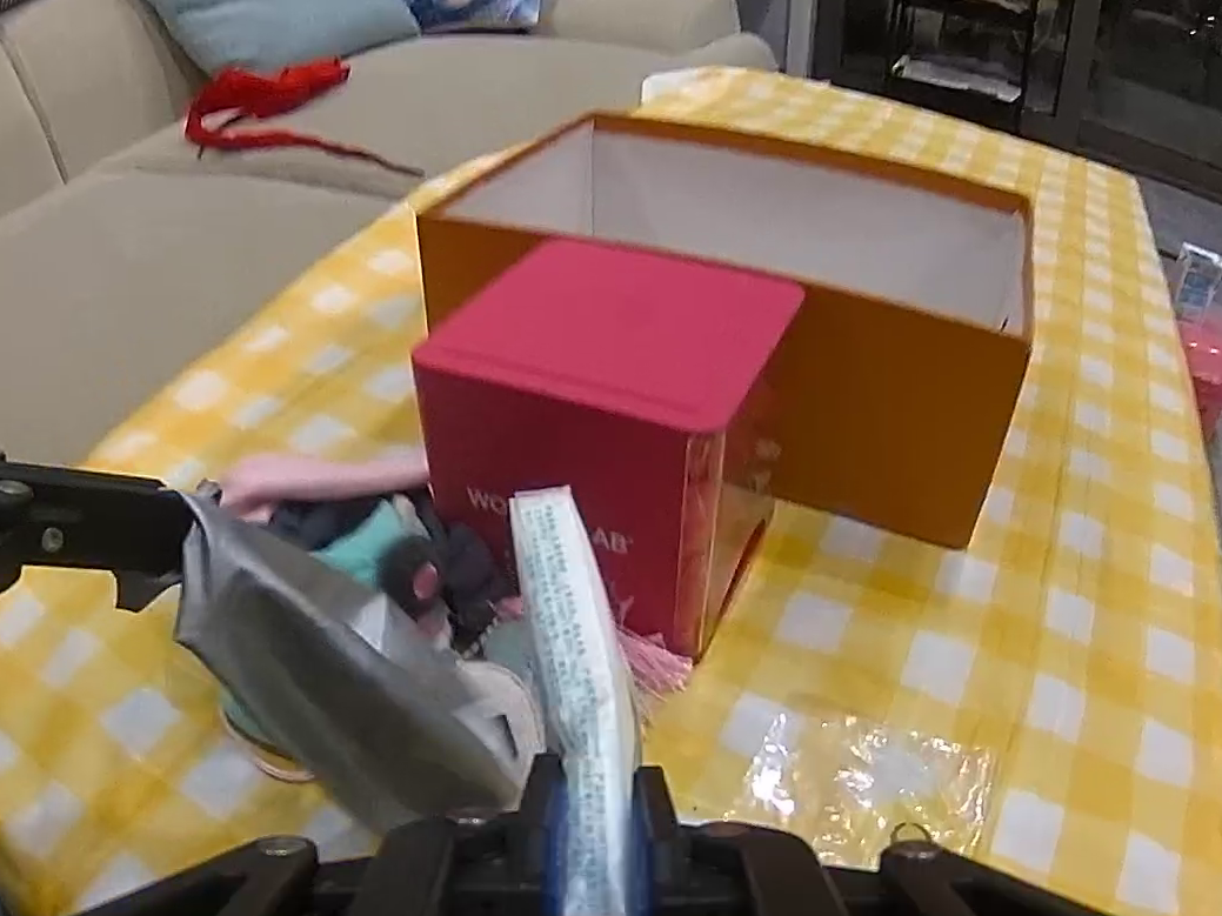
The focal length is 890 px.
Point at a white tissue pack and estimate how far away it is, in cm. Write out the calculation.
Location: (574, 630)
Edges: (552, 733), (636, 725)
Apparent size = sqrt((636 - 552)^2 + (733 - 725)^2) = 84 px
Physical size ≈ 1.3 cm
Distance from the camera = focal length * physical size / apparent size = 890 * 1.3 / 84 = 13.8 cm
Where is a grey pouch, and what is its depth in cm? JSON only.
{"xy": [333, 677], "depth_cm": 16.5}
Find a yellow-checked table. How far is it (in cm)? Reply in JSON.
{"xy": [1062, 630], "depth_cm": 36.2}
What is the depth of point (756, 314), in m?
0.323
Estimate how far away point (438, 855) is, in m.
0.090
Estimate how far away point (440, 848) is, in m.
0.092
